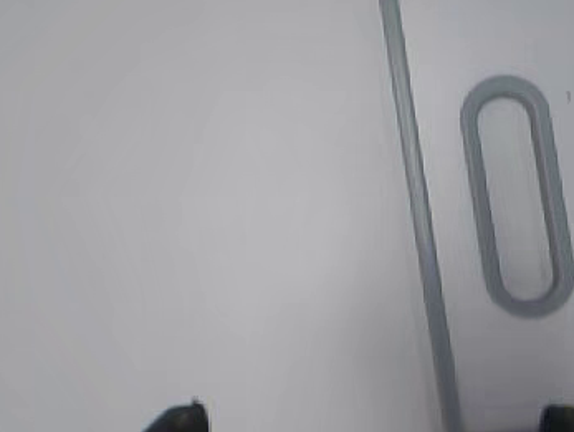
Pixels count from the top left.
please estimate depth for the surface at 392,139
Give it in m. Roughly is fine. 0.37 m.
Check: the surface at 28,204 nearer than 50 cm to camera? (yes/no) Yes.
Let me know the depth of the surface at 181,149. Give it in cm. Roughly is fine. That's 38 cm.
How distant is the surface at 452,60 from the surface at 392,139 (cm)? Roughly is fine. I'd say 4 cm.
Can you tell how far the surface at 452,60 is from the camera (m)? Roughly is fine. It's 0.36 m away.
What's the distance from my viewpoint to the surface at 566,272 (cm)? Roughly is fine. It's about 35 cm away.
